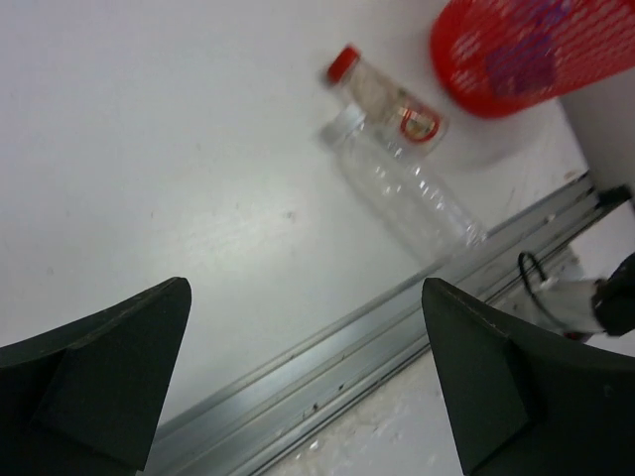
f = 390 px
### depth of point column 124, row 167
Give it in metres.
0.326 metres

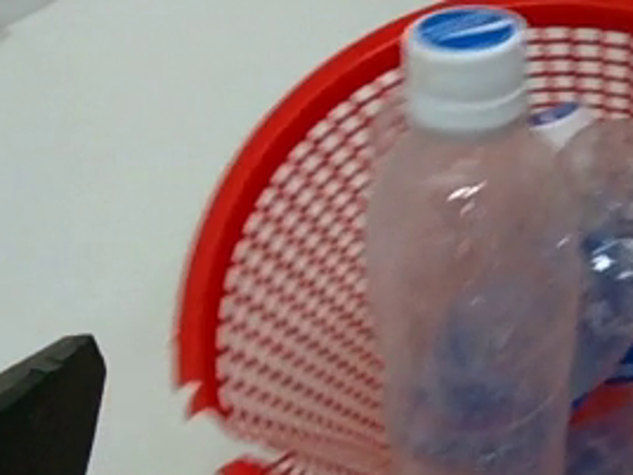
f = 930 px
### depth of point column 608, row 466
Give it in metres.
0.324 metres

